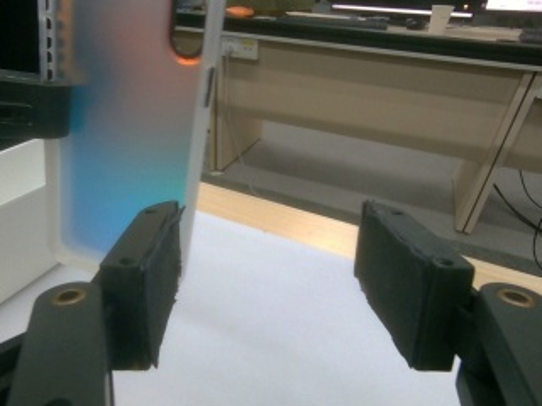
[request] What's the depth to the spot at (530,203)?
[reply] 1.94m
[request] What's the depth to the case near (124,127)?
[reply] 0.16m
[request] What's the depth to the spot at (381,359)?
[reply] 0.30m
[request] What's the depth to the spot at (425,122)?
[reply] 1.54m
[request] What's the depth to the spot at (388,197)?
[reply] 1.91m
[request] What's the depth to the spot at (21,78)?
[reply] 0.14m
